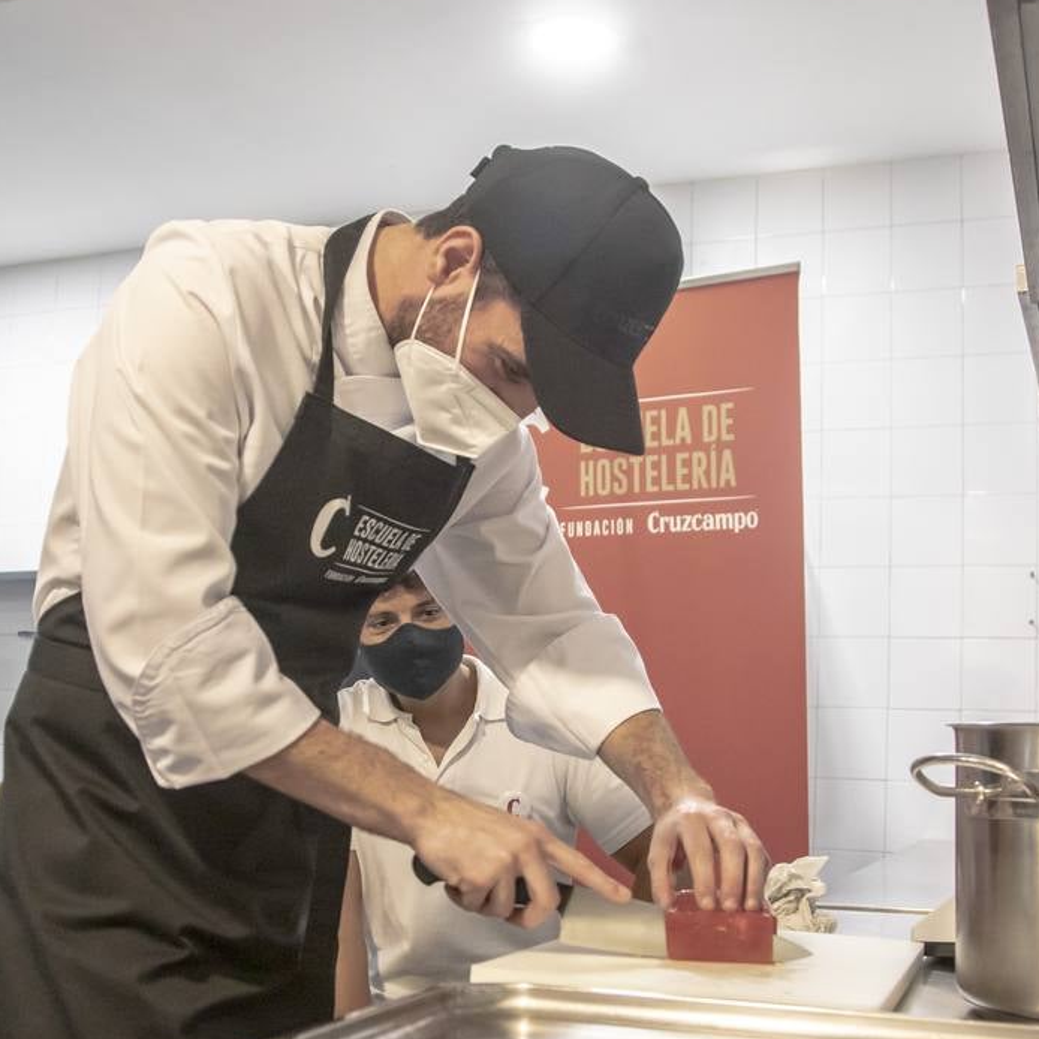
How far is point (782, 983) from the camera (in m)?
1.08
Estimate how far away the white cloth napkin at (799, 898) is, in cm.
170.7
